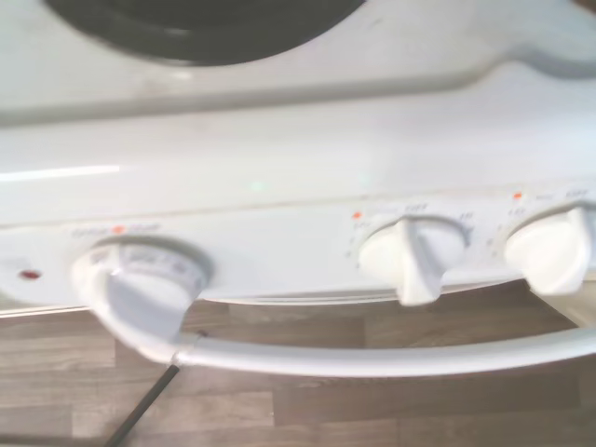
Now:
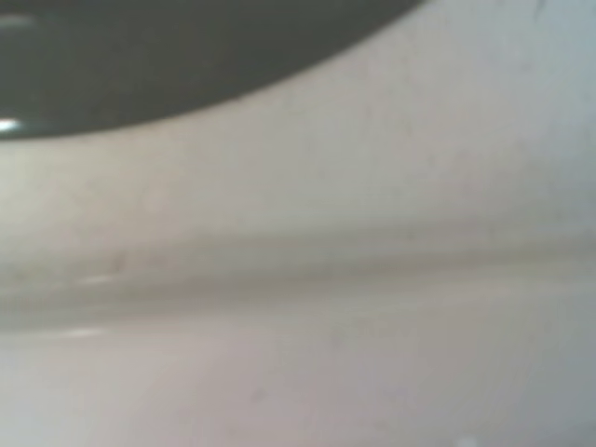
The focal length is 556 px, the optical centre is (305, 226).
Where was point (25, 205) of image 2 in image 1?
[208, 87]
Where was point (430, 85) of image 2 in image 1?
[334, 53]
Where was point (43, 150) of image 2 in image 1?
[215, 71]
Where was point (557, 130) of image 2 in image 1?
[374, 67]
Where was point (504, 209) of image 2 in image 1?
[358, 90]
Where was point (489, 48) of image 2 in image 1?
[352, 42]
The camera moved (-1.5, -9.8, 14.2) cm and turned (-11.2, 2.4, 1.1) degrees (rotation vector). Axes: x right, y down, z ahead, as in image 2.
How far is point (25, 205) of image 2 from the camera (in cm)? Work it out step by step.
In image 1: (208, 87)
Lens distortion: small
Without the rotation = (208, 87) rotated by (11.2, -2.4, -1.1) degrees = (172, -36)
Shift in y = -36 - 205 = -241 px
Pixels from centre = -36 - 226 = -262 px
Depth = (focal length × move down - pixels from centre × move ahead) / shift = (556 × (-9.8) - (-262) × 14.2) / (-241) = (-5448.8 - (-3720.4)) / (-241) = -1728.4 / (-241) = 7.2 cm
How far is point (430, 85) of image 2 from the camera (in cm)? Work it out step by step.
In image 1: (334, 53)
Lens distortion: small
Without the rotation = (334, 53) rotated by (11.2, -2.4, -1.1) degrees = (307, -76)
Shift in y = -76 - 85 = -161 px
Pixels from centre = -76 - 226 = -302 px
Depth = (focal length × move down - pixels from centre × move ahead) / shift = (556 × (-9.8) - (-302) × 14.2) / (-161) = (-5448.8 - (-4288.4)) / (-161) = -1160.4 / (-161) = 7.2 cm
